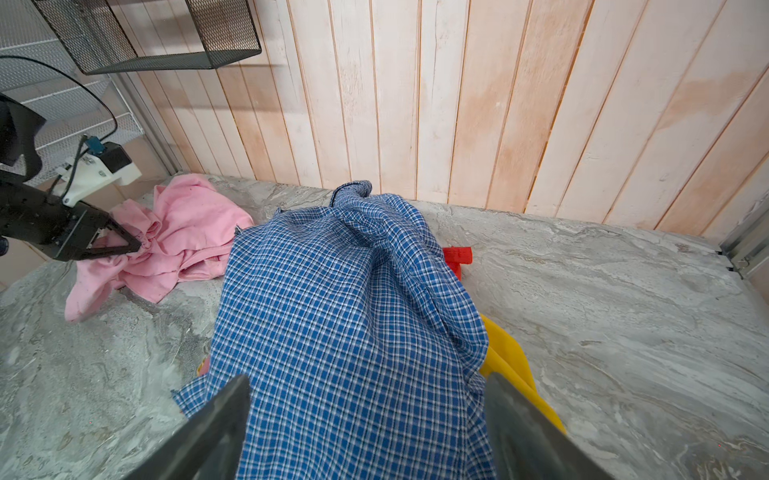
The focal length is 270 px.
How close are the fingertips to the blue checked shirt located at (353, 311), distance-wise in cm? Digits only.
=> 8.4
